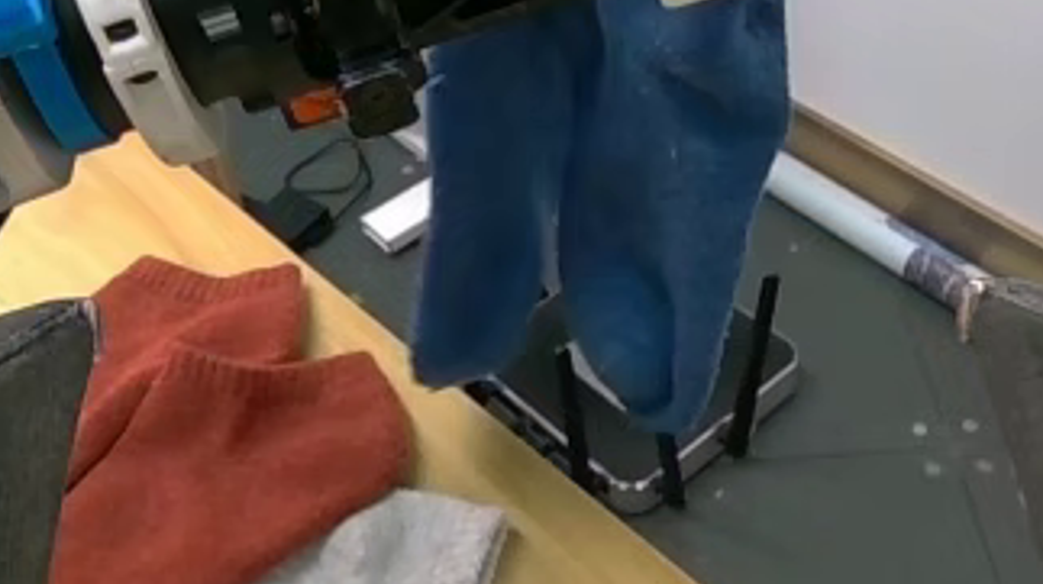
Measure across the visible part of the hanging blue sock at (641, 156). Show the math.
Actual size ≈ 4.8 cm
Edges: (574, 142), (760, 183)
Size in the image = sqrt((760 - 574)^2 + (183 - 142)^2) = 190 px
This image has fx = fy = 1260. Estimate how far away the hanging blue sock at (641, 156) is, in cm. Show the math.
Depth = focal length * actual size / size in the image = 1260 * 4.8 / 190 = 31.8 cm
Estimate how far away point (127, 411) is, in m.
0.428
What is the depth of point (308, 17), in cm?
21.8
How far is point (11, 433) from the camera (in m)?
0.085
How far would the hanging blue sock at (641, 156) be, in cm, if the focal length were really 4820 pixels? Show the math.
Depth = focal length * actual size / size in the image = 4820 * 4.8 / 190 = 121.8 cm
